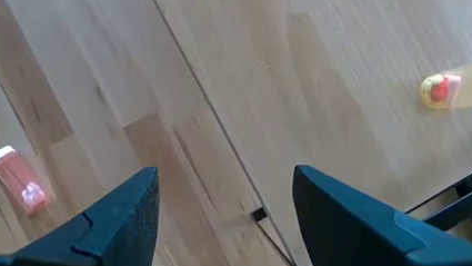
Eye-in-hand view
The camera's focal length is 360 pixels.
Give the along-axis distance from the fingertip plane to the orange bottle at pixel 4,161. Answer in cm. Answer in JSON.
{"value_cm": 21.7}
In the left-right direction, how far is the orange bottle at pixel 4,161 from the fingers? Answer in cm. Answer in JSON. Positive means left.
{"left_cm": 20.1}
